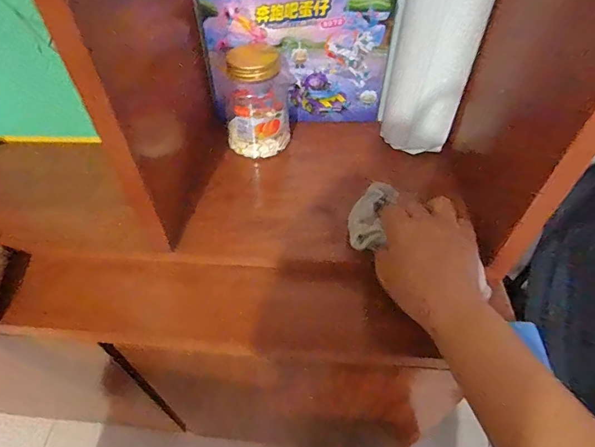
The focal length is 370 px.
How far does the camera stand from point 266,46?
46.9 centimetres

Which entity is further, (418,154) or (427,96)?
(418,154)

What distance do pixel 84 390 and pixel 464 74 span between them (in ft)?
3.569

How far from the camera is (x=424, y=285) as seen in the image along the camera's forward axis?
313 mm

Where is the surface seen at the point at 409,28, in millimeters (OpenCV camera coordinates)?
(118, -210, 407)

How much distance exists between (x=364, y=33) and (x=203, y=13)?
0.645ft

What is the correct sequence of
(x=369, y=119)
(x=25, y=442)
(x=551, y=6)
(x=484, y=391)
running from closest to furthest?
(x=484, y=391)
(x=551, y=6)
(x=369, y=119)
(x=25, y=442)

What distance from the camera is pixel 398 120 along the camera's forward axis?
0.480m

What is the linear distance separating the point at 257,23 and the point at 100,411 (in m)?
1.013

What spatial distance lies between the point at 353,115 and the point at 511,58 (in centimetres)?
19.1

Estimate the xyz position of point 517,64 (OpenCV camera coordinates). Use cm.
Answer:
(25.0, -18.5, 44.9)

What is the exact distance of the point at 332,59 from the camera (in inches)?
18.86

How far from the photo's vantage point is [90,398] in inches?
37.24

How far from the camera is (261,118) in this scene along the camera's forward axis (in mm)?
454

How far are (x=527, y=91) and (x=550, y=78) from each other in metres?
0.024

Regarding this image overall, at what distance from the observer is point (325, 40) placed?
18.10 inches

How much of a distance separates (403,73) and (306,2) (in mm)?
139

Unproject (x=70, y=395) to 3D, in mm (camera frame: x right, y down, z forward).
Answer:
(-589, 442, 921)

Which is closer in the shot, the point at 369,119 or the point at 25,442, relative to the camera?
the point at 369,119

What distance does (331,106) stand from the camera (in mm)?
530

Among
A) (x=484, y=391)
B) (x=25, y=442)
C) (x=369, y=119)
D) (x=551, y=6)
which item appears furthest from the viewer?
(x=25, y=442)

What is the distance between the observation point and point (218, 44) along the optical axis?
1.534ft
